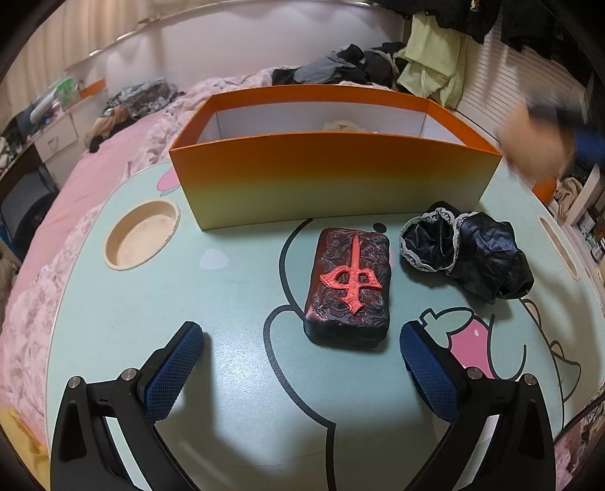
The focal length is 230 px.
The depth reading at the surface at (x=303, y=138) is 10.7 centimetres.
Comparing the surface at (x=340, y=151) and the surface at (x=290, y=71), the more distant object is the surface at (x=290, y=71).
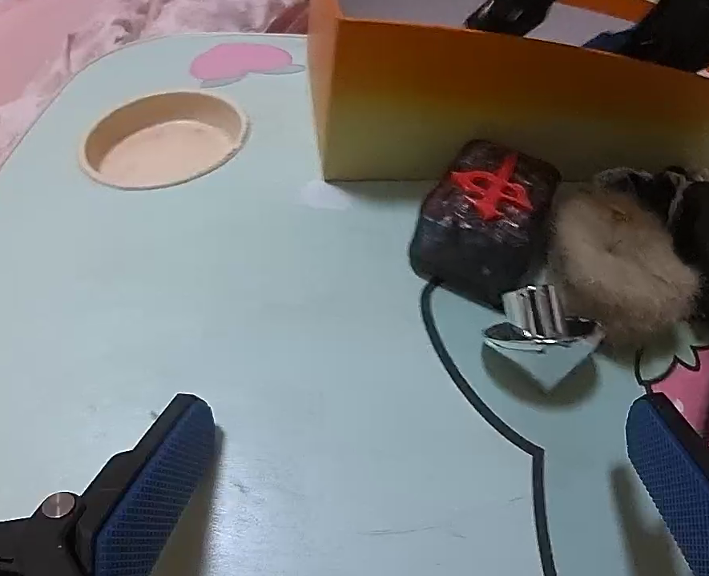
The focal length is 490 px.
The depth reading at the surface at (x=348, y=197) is 18.3 centimetres.
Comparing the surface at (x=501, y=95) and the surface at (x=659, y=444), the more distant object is the surface at (x=501, y=95).
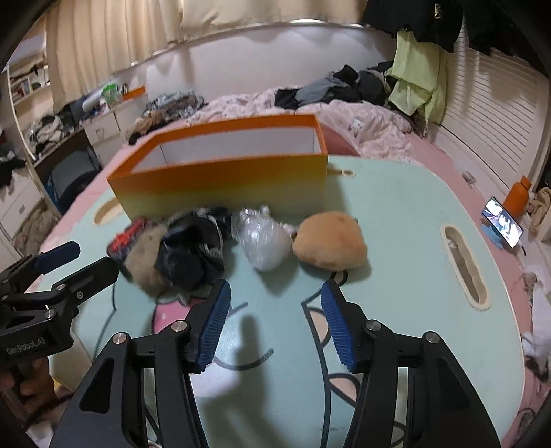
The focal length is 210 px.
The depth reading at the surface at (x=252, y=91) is 120.6 centimetres.
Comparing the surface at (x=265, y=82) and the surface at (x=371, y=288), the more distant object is the surface at (x=265, y=82).
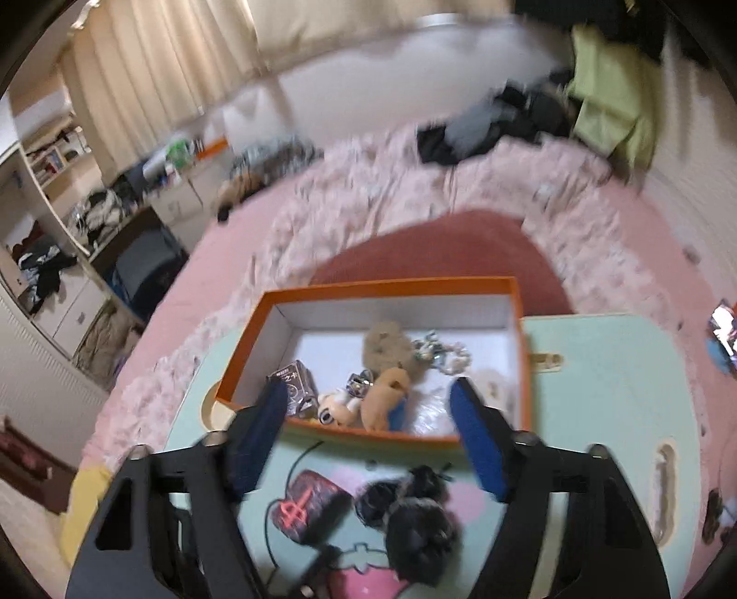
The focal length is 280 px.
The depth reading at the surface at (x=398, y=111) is 107.4 centimetres.
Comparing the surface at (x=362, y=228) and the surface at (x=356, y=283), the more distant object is the surface at (x=362, y=228).
